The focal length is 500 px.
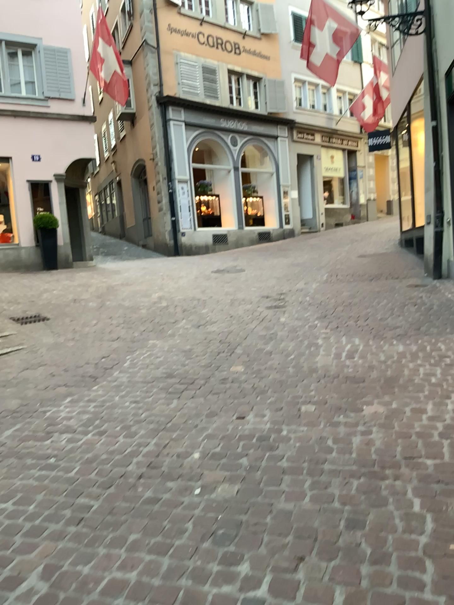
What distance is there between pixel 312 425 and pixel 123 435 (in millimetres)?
1158

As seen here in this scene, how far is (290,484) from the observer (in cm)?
238

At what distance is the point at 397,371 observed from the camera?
382 cm

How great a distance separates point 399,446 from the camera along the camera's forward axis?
262cm

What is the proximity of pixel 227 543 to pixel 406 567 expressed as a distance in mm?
672

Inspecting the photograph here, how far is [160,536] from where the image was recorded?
6.88 feet

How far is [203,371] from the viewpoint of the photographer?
4.27m

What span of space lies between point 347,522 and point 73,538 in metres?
1.15

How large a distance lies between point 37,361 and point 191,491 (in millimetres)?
2966

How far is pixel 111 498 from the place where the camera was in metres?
2.42

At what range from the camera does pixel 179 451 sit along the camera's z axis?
9.29 ft

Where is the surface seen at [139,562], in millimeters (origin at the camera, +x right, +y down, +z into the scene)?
(-334, 1031, 1949)

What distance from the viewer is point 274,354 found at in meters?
4.57

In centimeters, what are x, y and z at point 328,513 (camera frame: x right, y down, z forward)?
(43, 91, 212)

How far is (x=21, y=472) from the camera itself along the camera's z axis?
2.76 metres

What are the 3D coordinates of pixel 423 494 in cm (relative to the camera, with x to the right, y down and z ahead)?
(86, 86, 219)

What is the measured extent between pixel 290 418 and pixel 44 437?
155cm
